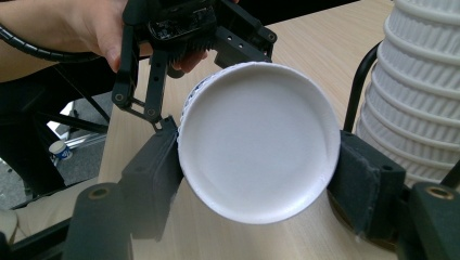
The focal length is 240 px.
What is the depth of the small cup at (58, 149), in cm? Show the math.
Physical size ≈ 10.7 cm
Endpoints: (54, 143), (66, 159)
Apparent size = sqrt((66 - 54)^2 + (159 - 143)^2) = 20 px
Distance = focal length * physical size / apparent size = 240 * 10.7 / 20 = 128.4 cm
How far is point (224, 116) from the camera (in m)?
0.08
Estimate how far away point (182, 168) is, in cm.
8.2
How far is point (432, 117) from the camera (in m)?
0.12
